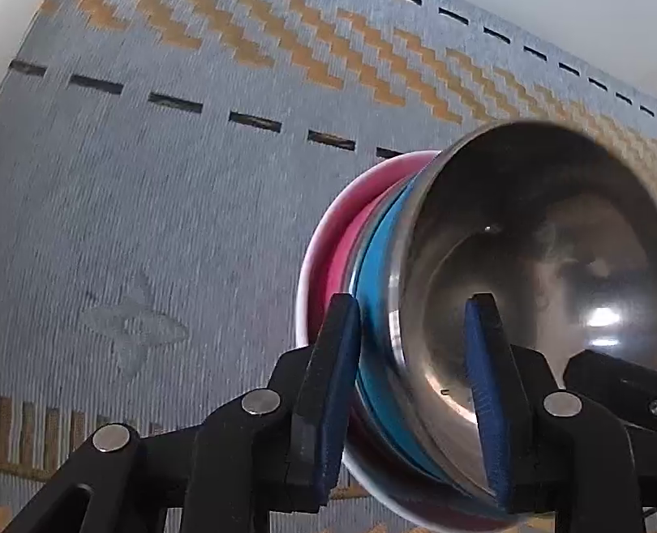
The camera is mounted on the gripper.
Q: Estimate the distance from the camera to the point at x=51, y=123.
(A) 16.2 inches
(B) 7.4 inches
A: (B) 7.4 inches
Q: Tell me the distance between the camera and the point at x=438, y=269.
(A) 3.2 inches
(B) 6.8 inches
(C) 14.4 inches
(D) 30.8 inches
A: (B) 6.8 inches
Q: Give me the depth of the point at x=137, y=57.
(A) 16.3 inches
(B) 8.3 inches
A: (B) 8.3 inches
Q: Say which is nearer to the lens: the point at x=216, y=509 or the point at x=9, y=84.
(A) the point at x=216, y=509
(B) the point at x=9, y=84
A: (A) the point at x=216, y=509
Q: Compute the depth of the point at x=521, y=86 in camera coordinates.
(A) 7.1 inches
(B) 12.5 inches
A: (B) 12.5 inches
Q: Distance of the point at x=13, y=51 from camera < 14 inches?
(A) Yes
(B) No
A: (A) Yes
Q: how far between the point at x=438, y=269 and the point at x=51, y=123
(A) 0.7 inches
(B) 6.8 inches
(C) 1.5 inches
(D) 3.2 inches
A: (B) 6.8 inches
